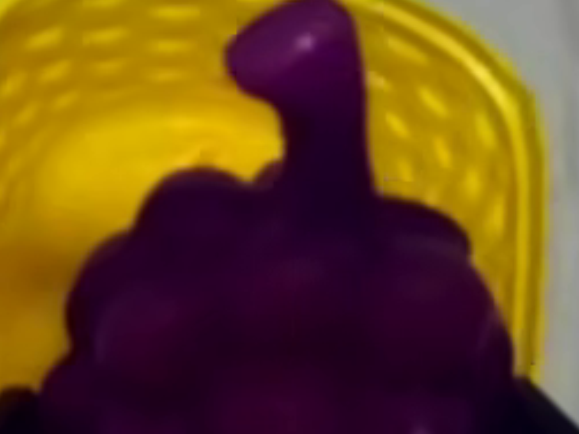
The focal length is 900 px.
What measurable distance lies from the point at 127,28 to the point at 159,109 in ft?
0.176

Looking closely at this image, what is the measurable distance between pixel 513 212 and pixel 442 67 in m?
0.049

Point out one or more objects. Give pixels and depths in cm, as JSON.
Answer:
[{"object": "yellow basket", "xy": [19, 145], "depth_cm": 29.5}]

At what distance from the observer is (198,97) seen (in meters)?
0.321

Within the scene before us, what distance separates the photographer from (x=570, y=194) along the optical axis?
0.375 metres

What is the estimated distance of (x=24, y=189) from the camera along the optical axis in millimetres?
309

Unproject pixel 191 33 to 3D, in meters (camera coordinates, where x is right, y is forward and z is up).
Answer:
(-0.032, 0.285, 0.060)

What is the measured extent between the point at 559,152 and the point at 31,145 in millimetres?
222

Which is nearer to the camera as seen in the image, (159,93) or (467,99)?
(467,99)

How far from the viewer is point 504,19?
39.0cm

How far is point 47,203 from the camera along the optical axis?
1.058 ft

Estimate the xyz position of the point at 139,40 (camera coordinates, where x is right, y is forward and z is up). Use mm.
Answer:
(-49, 284, 57)

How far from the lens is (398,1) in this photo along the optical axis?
264mm

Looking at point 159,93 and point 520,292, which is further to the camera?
point 159,93

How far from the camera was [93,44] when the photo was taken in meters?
0.277

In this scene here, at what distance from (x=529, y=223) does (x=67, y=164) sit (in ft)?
0.558

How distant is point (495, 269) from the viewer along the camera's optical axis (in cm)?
27.0
